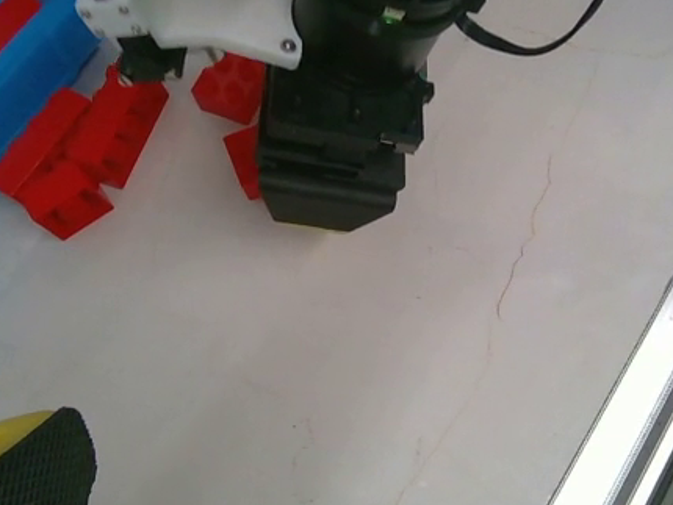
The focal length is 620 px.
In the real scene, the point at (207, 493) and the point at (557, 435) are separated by 163 mm, point to point.
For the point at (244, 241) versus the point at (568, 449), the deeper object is the point at (244, 241).
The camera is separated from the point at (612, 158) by 326 mm.
